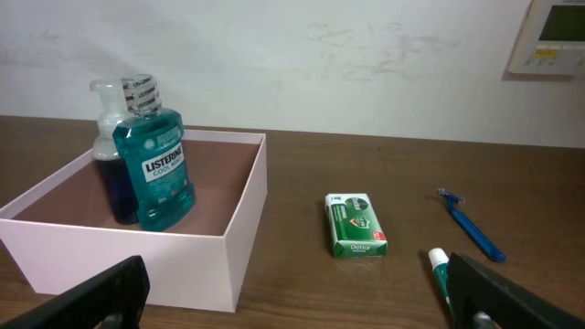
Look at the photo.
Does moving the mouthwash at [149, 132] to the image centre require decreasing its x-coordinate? no
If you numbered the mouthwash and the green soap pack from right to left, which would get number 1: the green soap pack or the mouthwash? the green soap pack
